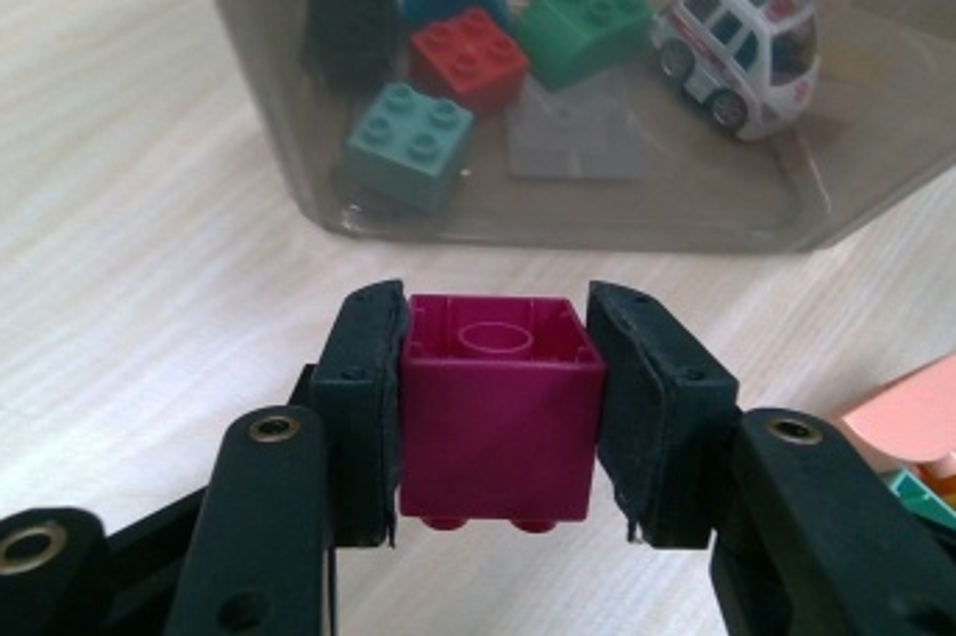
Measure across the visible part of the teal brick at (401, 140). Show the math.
True size ≈ 3.0 cm
Edges: (357, 121), (456, 165)
Size in pixels = √((456 − 357)² + (165 − 121)²) = 108 px
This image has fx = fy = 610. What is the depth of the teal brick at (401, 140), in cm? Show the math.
Depth = focal length × true size ÷ size in pixels = 610 × 3.0 ÷ 108 = 16.9 cm
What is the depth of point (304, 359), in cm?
18.4
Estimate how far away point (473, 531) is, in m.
0.164
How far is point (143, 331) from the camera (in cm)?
18.5
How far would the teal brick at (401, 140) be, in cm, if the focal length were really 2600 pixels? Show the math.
Depth = focal length × true size ÷ size in pixels = 2600 × 3.0 ÷ 108 = 72.2 cm
